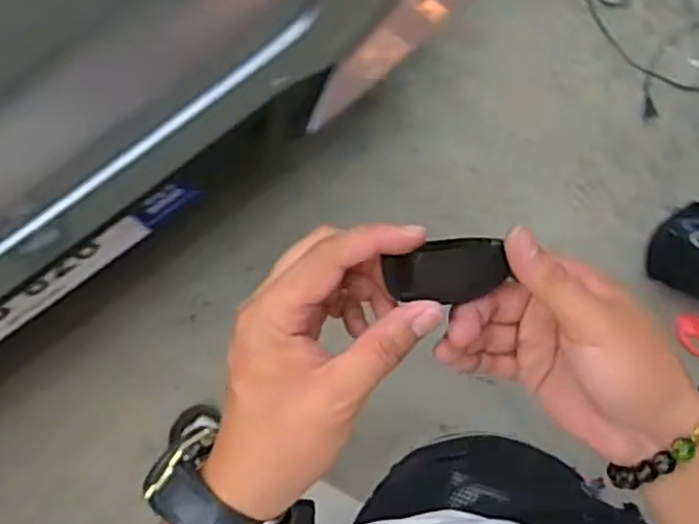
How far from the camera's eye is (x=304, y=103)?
1083 mm

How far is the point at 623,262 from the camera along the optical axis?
4.489ft

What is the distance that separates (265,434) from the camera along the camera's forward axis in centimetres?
34.3

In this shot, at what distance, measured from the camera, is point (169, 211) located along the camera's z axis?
108.2 centimetres

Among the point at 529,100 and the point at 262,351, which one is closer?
the point at 262,351

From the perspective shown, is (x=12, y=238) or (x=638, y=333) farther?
(x=12, y=238)

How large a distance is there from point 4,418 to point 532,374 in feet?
4.043

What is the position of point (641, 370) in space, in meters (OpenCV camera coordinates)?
(0.143, 0.053, 0.347)

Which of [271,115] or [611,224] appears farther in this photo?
[611,224]

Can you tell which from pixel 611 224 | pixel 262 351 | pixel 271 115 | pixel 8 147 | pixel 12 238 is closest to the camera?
pixel 262 351

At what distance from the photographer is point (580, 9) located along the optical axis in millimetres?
1499

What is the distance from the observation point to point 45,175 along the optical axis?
790mm

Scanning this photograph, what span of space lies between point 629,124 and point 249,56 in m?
0.935

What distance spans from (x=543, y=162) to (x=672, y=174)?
27.5 centimetres

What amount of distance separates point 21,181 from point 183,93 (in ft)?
0.571

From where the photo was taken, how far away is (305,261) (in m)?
0.348

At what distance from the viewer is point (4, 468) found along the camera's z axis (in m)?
1.395

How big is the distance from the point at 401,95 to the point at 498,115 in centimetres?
19.0

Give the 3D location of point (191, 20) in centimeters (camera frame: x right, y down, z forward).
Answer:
(-14.2, -22.3, 75.4)

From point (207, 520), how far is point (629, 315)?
0.747 feet

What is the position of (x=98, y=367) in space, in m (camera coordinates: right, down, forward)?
(-0.417, 0.185, 1.332)

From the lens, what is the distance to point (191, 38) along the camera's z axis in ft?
2.513

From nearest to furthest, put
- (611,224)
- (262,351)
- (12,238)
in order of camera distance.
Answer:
(262,351), (12,238), (611,224)
